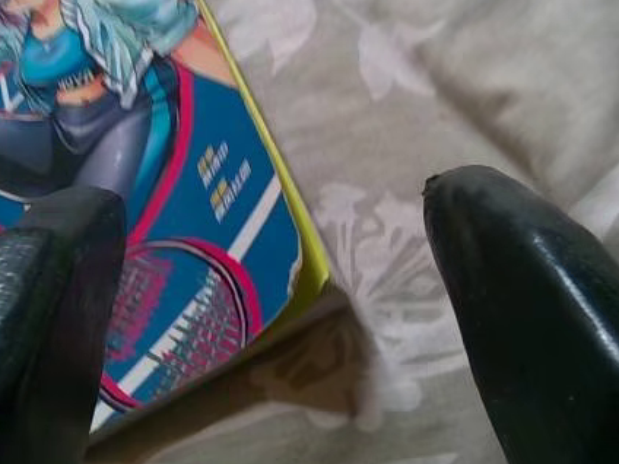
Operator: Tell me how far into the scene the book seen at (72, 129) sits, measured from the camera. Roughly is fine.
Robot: approximately 16 centimeters
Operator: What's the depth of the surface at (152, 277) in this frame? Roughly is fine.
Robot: approximately 14 centimeters
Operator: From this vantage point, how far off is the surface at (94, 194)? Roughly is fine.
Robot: approximately 9 centimeters
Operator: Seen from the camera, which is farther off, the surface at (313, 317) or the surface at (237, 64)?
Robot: the surface at (237, 64)
